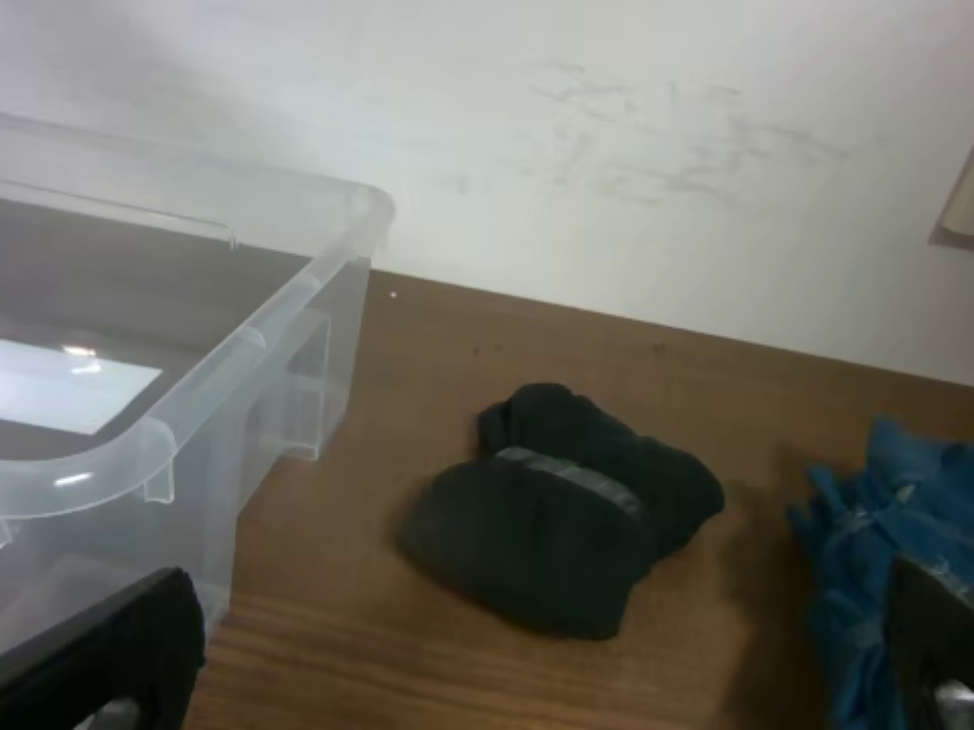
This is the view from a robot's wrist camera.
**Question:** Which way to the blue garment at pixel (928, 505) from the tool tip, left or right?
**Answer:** right

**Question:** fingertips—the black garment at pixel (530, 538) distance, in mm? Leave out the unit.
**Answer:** 206

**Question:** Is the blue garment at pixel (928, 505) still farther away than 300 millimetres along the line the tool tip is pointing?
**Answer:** No.

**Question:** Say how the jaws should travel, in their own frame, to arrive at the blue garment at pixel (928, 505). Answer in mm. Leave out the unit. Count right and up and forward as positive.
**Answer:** 218, -141, 212

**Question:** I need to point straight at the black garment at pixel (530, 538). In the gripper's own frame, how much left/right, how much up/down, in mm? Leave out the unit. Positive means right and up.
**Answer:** 7, -124

